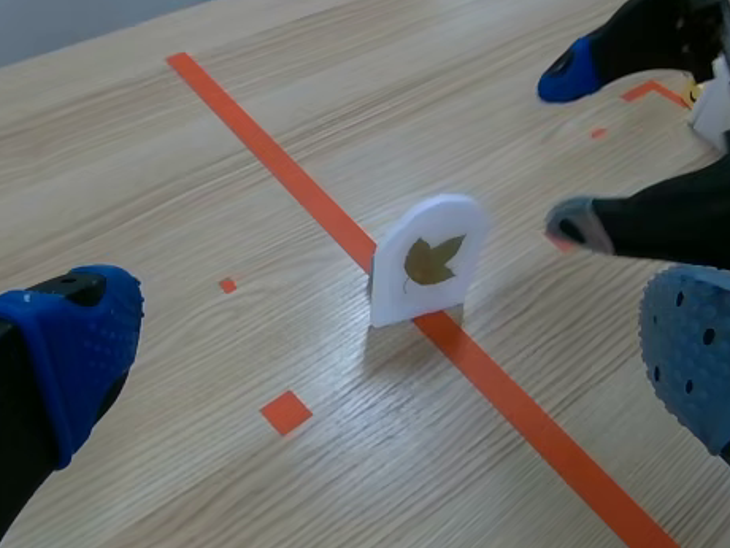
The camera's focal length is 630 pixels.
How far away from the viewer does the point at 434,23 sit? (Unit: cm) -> 57.7 cm from the camera.
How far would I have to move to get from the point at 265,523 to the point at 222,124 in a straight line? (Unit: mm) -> About 295 mm, straight-line.
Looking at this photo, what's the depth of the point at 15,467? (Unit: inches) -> It's roughly 3.3 in from the lens.
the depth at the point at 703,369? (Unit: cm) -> I'd say 9.2 cm.
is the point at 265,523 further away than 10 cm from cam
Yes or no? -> yes
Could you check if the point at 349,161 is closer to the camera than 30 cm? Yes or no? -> no
